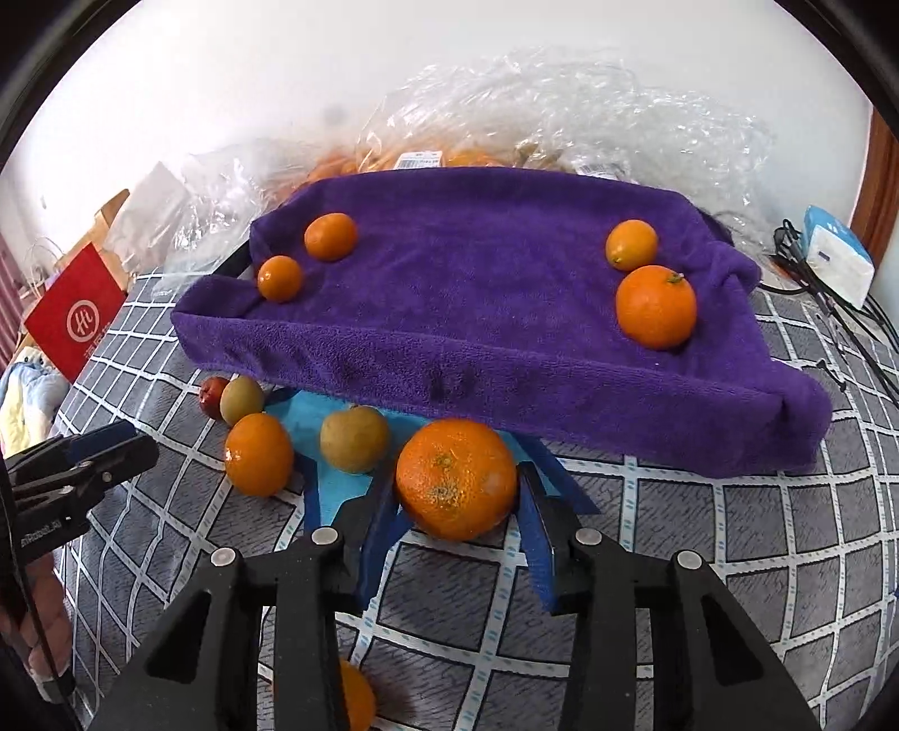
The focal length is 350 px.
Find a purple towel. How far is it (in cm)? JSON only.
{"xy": [483, 315], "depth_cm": 17.5}
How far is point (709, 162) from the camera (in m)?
0.22
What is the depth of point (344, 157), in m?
0.34
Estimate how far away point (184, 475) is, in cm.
13.4
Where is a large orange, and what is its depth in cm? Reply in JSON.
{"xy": [456, 478], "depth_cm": 9.8}
